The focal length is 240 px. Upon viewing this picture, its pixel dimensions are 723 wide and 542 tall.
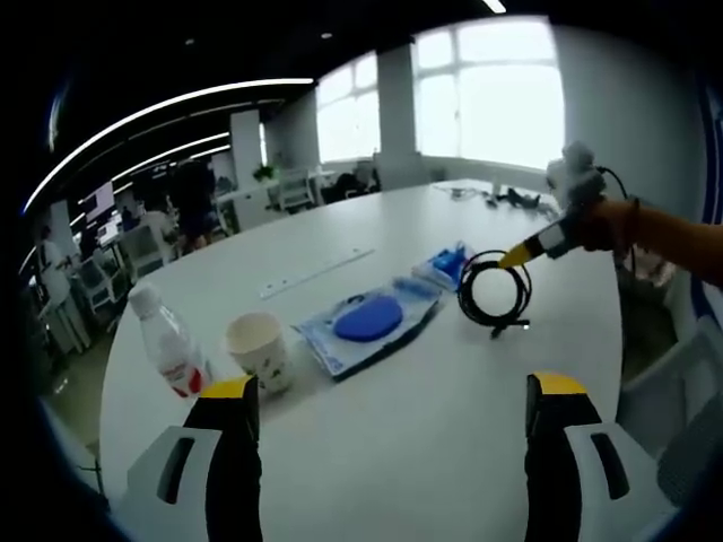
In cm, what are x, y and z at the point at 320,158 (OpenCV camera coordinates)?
(-123.1, -227.0, 403.9)

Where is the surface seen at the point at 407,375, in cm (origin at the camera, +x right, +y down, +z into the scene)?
(2.6, 11.4, 26.6)

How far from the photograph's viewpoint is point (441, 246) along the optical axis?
0.584 meters

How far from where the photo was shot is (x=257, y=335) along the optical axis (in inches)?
9.74

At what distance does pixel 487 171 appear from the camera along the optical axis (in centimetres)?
213.8

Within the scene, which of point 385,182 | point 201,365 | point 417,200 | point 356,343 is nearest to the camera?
point 201,365

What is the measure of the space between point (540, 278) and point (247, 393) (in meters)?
0.522

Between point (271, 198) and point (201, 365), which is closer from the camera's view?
point (201, 365)

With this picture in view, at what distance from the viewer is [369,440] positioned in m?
0.195

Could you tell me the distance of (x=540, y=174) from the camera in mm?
1760

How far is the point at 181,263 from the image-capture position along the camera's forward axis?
0.632 metres

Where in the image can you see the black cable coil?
(495,291)

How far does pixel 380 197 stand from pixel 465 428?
3.662 feet

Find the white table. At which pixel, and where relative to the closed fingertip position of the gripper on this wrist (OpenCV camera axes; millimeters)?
(452, 429), offset (70, 100, 74)

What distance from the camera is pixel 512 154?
6.183 ft

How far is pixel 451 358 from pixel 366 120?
3670 millimetres

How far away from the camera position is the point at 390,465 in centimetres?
17.1

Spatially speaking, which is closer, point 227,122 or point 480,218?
point 480,218

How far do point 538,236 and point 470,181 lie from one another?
5.576ft
